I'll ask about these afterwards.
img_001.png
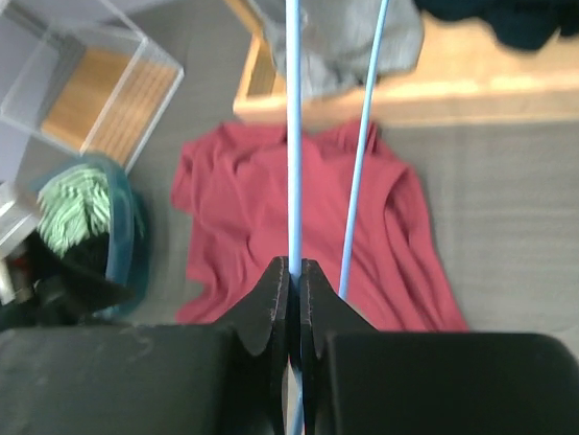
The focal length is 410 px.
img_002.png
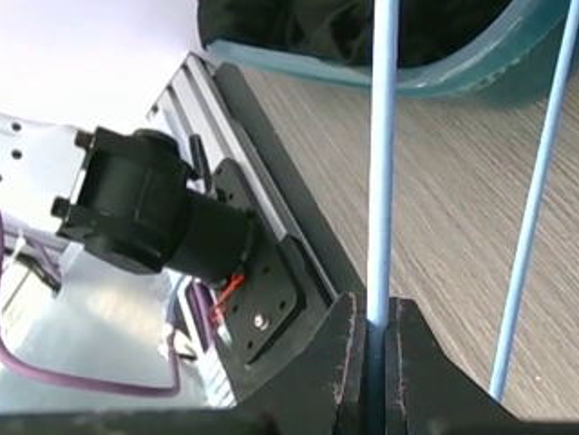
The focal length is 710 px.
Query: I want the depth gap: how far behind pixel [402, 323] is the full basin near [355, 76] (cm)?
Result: 27.0 centimeters.
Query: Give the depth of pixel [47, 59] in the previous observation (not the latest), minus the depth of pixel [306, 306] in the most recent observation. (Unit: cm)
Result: 38.0 centimeters.
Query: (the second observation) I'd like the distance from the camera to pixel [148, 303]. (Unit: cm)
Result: 67.2 centimeters.
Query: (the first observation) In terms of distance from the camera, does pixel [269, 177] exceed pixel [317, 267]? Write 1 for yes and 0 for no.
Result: 1
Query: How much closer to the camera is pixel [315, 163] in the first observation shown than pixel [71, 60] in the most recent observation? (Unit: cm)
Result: 35.5 centimeters.
